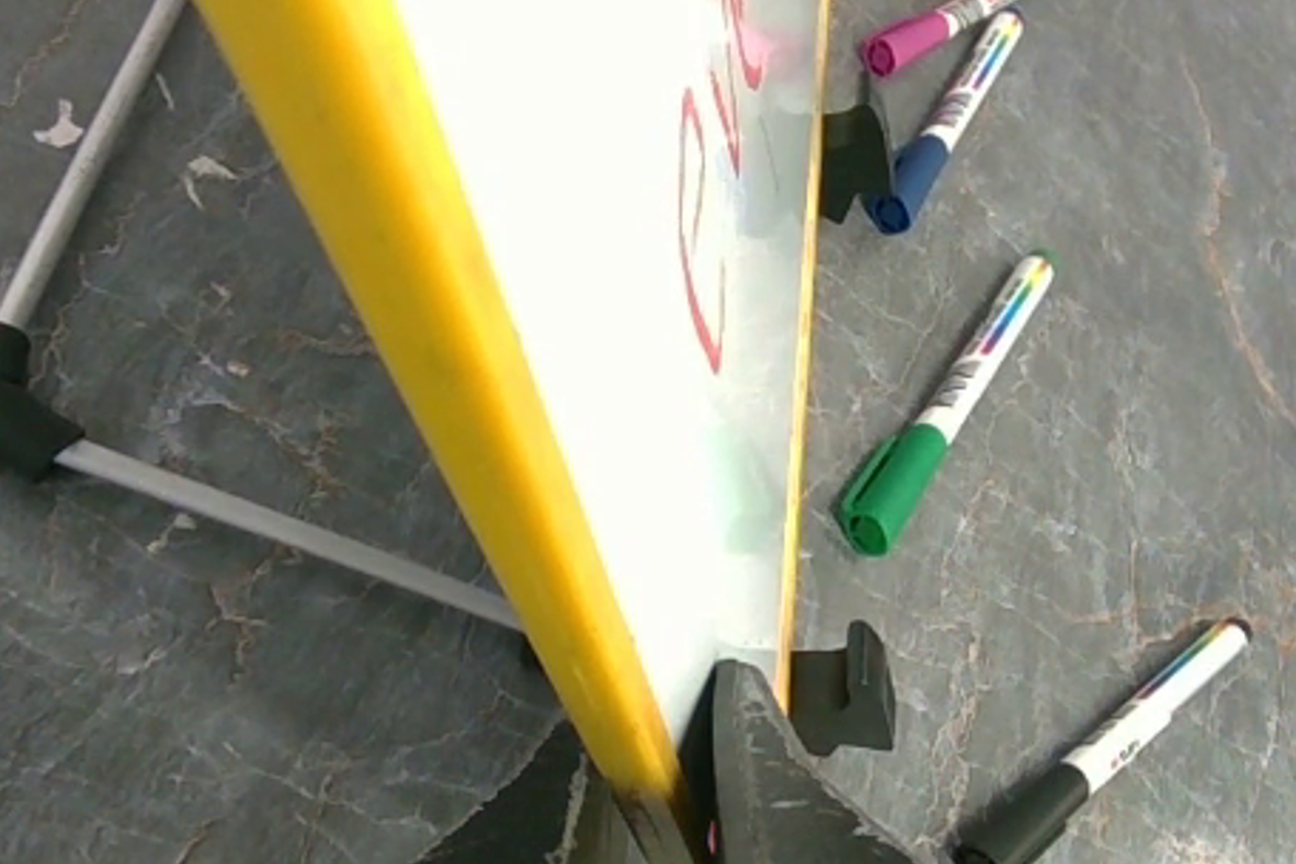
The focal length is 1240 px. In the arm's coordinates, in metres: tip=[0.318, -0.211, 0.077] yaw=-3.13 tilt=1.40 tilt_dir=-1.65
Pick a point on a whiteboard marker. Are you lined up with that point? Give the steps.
Whiteboard marker: pixel (936, 27)
Where the gripper would land if lowered vertically: (461, 832)
Error right in the picture ≈ 0.129 m
Error up in the picture ≈ 0.271 m
Picture right, in the arm's axes = (cos(yaw), sin(yaw)) = (cos(-3.13), sin(-3.13)) = (-1.000, -0.012)
Picture up, in the arm's axes = (-sin(yaw), cos(yaw)) = (0.012, -1.000)
Move = error right · picture right + error up · picture up = 0.129 · (-1.000, -0.012) + 0.271 · (0.012, -1.000) = (-0.126, -0.273) m
New position = tip + move = (0.318, -0.211) + (-0.126, -0.273) = (0.192, -0.484) m
Length of the move = √((-0.126)² + (-0.273)²) = 0.301 m
Lined up (within 0.02 m)? 0.301 ≥ 0.02, so no
